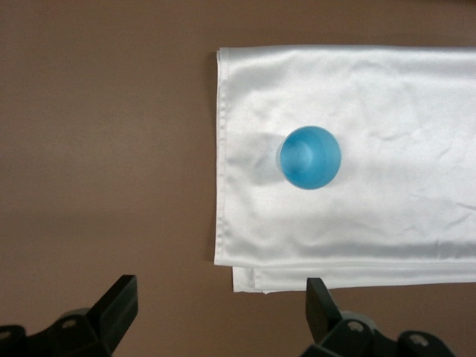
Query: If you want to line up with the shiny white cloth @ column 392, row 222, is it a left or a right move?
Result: right
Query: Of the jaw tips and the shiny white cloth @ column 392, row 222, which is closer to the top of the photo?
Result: the shiny white cloth @ column 392, row 222
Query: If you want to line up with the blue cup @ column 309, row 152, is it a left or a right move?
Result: right
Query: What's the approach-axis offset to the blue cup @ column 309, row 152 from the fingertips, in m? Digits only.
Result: 0.27
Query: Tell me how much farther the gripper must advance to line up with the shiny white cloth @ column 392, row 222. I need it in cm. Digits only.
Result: 27
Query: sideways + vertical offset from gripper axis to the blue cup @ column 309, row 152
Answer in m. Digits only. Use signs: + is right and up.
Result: 0.11, 0.08
